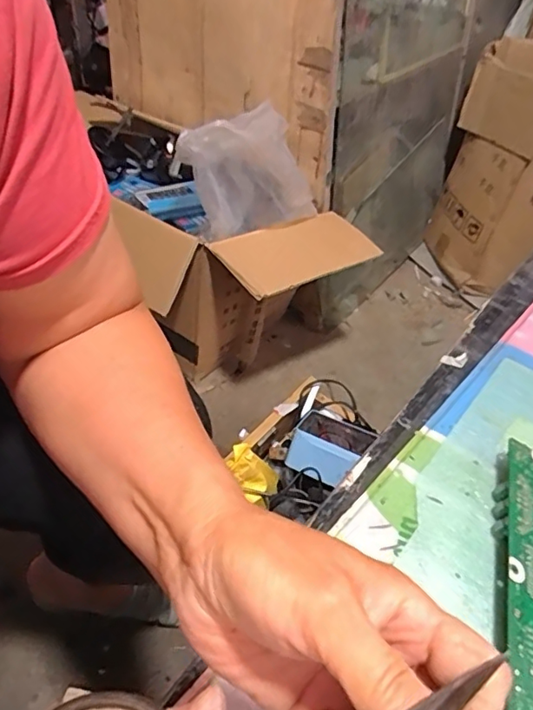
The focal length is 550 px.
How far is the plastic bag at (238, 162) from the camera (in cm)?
81.1
